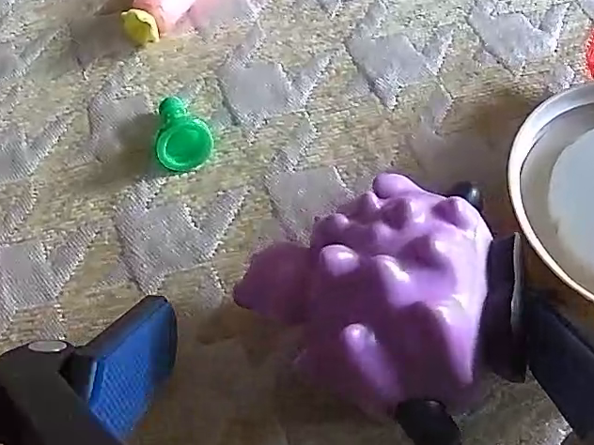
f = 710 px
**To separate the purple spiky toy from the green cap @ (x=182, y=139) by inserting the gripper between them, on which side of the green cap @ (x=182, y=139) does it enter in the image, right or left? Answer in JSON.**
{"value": "right"}

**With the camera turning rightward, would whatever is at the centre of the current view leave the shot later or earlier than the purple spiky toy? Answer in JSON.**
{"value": "earlier"}

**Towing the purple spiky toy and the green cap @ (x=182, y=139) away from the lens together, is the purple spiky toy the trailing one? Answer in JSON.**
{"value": "yes"}

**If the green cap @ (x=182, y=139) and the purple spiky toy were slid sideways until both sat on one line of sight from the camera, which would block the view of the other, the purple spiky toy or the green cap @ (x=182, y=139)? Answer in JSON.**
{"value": "the purple spiky toy"}

